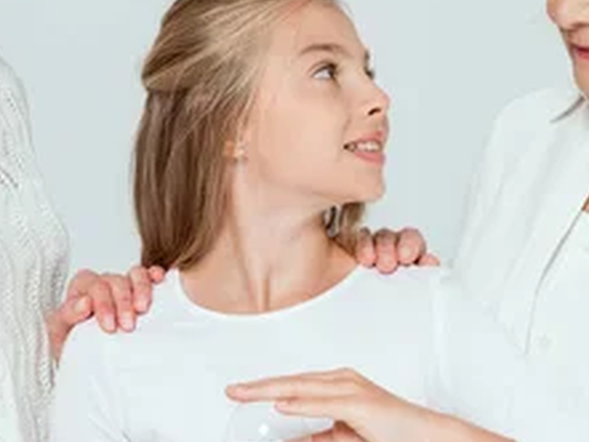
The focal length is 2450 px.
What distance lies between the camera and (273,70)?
329 cm

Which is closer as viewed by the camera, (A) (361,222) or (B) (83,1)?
(A) (361,222)

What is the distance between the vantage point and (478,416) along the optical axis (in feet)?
10.6

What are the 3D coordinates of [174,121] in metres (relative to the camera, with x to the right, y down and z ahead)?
(-0.17, -0.14, 3.38)

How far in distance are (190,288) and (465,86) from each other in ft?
8.49

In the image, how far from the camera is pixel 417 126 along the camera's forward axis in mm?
5793

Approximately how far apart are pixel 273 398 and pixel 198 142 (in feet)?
1.67

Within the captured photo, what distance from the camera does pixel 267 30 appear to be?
330 centimetres

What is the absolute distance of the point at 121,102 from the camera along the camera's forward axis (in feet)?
19.2

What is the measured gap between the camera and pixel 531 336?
3.35 meters

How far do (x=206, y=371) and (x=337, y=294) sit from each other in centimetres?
21

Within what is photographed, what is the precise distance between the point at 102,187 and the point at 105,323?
2.58 m

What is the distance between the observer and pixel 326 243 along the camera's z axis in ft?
11.1

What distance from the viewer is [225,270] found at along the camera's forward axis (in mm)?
3349

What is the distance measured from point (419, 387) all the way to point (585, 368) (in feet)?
0.74

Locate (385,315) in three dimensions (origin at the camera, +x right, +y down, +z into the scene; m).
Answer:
(0.12, 0.13, 3.29)

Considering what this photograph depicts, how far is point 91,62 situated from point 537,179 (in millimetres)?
2482

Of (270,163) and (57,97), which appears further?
(57,97)

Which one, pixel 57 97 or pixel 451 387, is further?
pixel 57 97

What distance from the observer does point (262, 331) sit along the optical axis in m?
3.28

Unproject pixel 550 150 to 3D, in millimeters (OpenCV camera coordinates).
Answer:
(375, -104, 3578)
